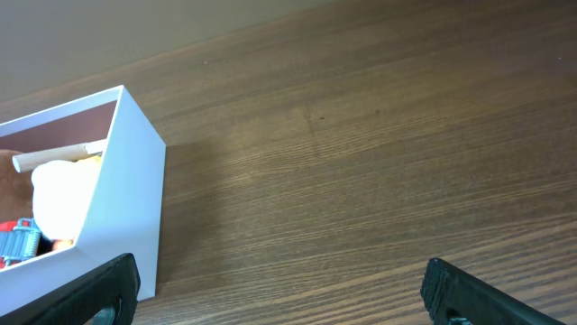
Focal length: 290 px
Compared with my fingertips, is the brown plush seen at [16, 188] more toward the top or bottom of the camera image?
top
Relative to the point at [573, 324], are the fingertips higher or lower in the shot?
higher
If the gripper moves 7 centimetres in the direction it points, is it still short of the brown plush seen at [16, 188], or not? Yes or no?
yes
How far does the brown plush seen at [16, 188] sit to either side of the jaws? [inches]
9.8 inches to the left
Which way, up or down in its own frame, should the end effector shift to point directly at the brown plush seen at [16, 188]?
down
